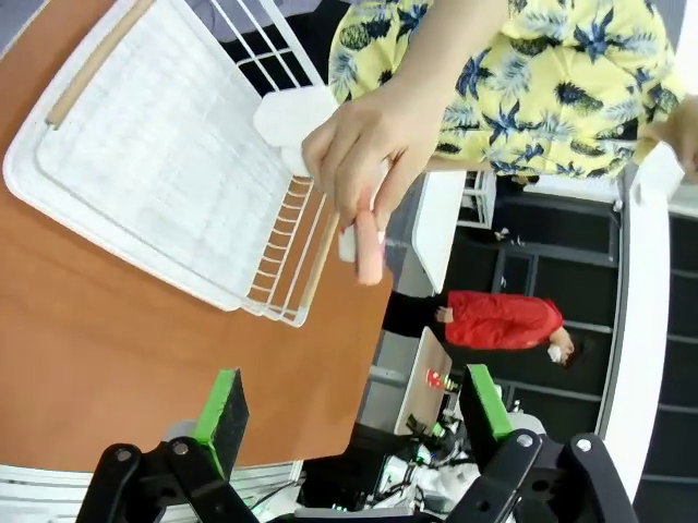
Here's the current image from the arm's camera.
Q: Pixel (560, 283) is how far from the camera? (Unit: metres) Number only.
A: 4.727
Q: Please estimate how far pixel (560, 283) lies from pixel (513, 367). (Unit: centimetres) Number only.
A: 130.5
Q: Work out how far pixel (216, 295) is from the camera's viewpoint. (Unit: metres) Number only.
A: 0.575
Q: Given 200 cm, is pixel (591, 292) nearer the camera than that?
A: No.
